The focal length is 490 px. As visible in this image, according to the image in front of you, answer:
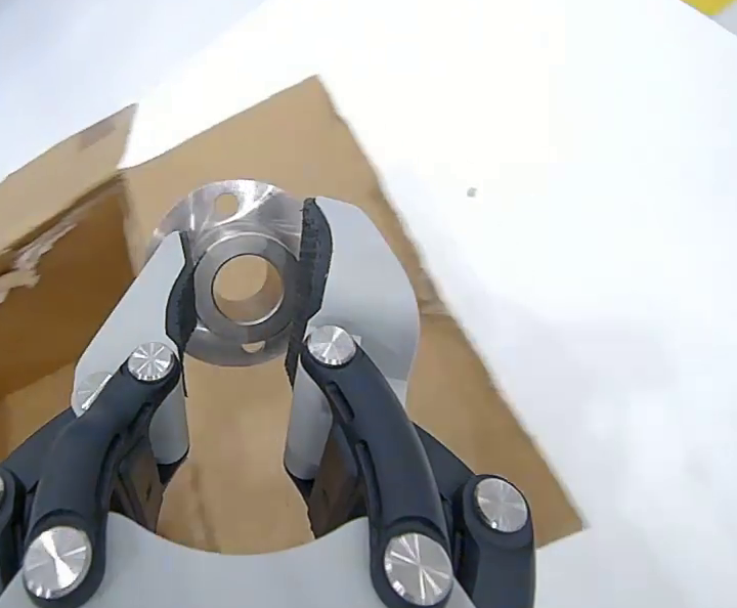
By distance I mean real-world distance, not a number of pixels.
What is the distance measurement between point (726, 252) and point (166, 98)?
49.1 centimetres

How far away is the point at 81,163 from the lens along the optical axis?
277 millimetres

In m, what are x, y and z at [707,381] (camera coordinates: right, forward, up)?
(0.185, 0.311, -0.042)

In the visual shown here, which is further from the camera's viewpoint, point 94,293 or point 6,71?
point 6,71

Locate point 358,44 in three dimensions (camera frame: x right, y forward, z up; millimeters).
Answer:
(-9, 429, 237)

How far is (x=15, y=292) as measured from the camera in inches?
11.10

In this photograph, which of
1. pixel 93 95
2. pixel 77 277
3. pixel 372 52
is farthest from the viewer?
pixel 93 95

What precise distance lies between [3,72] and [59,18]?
0.321 m

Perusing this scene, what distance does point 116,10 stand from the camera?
4.940 ft

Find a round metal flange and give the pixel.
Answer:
[246, 287]

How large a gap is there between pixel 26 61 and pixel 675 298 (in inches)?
85.92

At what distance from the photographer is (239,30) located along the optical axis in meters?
0.472

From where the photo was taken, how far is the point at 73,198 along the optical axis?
10.09 inches

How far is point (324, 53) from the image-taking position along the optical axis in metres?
0.436

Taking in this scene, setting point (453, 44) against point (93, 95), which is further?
point (93, 95)

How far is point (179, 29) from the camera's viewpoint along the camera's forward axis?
1395mm

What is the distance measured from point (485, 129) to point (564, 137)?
5.5cm

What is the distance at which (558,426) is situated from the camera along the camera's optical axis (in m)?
0.322
